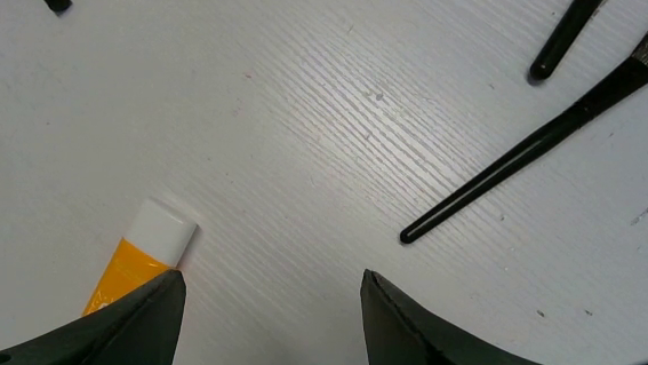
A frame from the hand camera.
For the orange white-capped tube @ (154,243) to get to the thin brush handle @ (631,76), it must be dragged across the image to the right.
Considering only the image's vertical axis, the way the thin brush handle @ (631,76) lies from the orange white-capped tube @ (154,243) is up.
